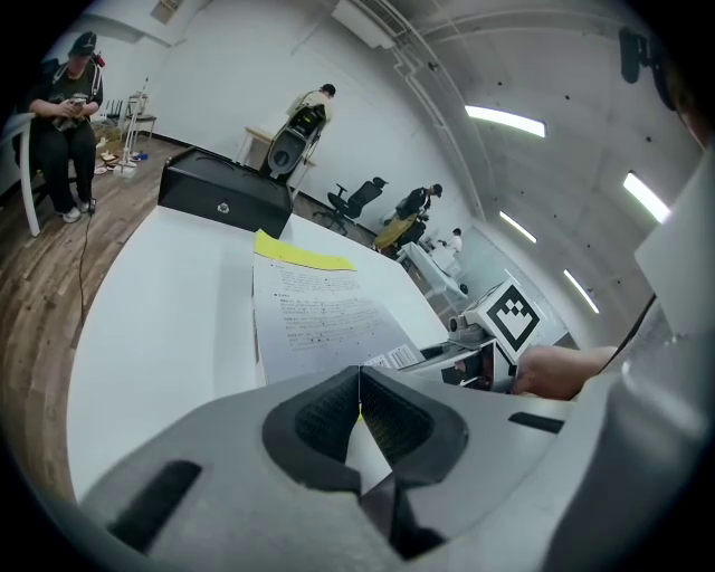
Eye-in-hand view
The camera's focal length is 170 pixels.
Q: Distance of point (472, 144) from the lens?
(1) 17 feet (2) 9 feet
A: (2)
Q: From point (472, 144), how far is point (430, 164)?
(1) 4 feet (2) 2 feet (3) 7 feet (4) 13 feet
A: (1)
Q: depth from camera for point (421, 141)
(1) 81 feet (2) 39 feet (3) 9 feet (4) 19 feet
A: (3)
